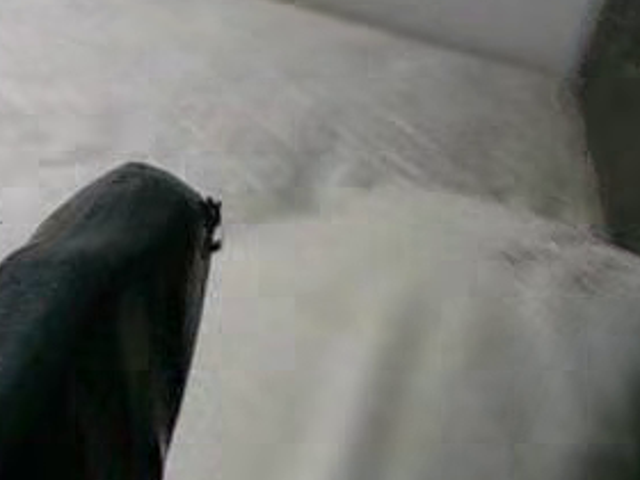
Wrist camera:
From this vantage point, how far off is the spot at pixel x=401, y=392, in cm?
45.1

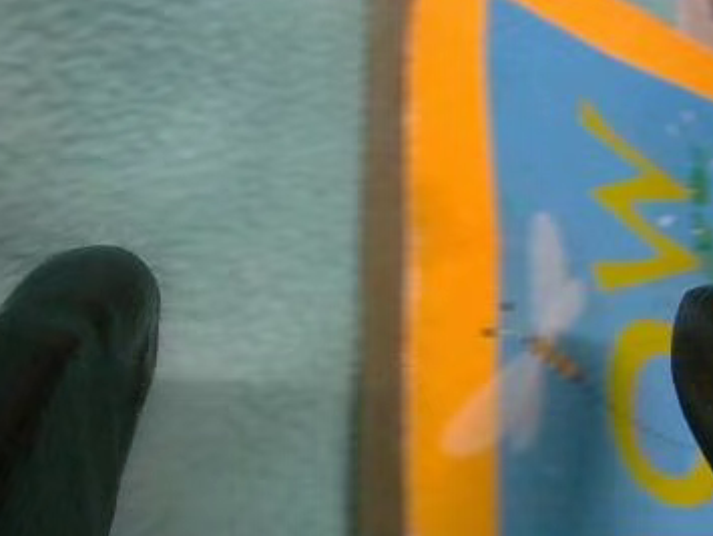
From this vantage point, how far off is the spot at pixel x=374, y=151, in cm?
11.2

